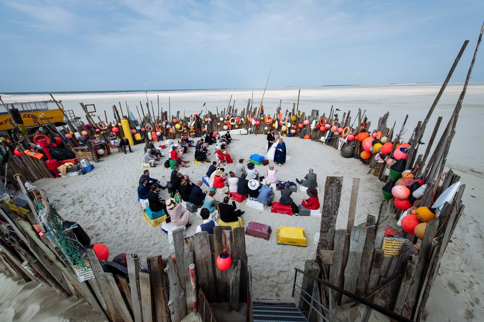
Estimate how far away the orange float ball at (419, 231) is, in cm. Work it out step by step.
Edge pixels: (424, 222), (420, 239)
Actual size ≈ 33.4 cm
Size in pixels = √((424 - 420)² + (239 - 222)²) = 17 px
Focal length ≈ 200 px
Distance from the camera = focal length · actual size / size in pixels = 200 · 33.4 / 17 = 392.9 cm
